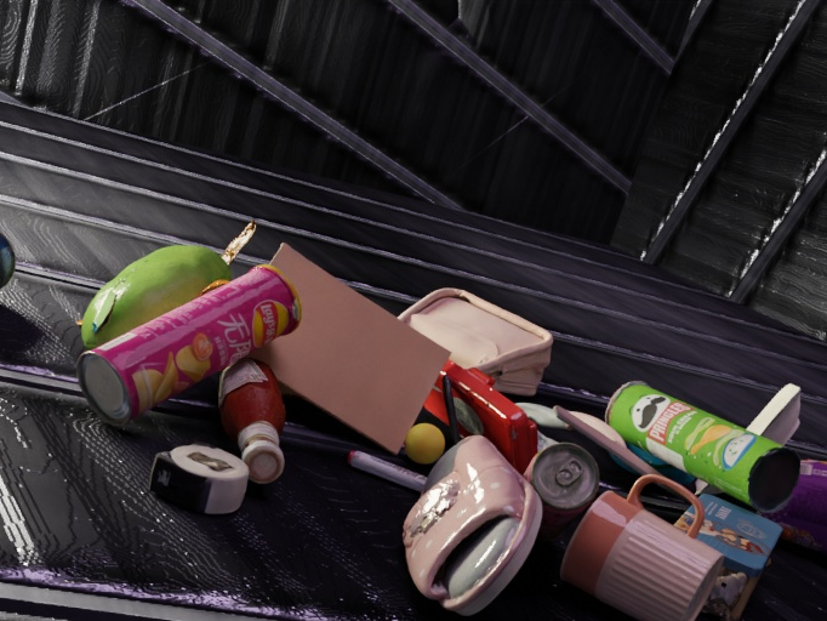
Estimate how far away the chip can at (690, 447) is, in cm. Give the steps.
Edge pixels: (614, 392), (797, 483)
Physical size parallel to the image plane ≈ 21.6 cm
Apparent size = √((797 - 614)² + (483 - 392)²) = 204 px
Focal length ≈ 1110 px
Depth = focal length × physical size / apparent size = 1110 × 21.6 / 204 = 117.5 cm
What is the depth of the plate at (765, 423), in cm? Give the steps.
Edge pixels: (795, 384), (701, 491)
Physical size parallel to the image plane ≈ 16.0 cm
Apparent size = √((795 - 701)² + (491 - 384)²) = 142 px
Depth = focal length × physical size / apparent size = 1110 × 16.0 / 142 = 125.1 cm
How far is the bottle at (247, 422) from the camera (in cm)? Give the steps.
Edge pixels: (241, 360), (266, 484)
Physical size parallel to the image plane ≈ 11.2 cm
Apparent size = √((266 - 241)² + (484 - 360)²) = 126 px
Depth = focal length × physical size / apparent size = 1110 × 11.2 / 126 = 98.7 cm
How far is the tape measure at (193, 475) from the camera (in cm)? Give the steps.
Edge pixels: (150, 479), (249, 479)
Physical size parallel to the image plane ≈ 7.7 cm
Apparent size = 249 - 150 = 99 px
Depth = focal length × physical size / apparent size = 1110 × 7.7 / 99 = 86.3 cm
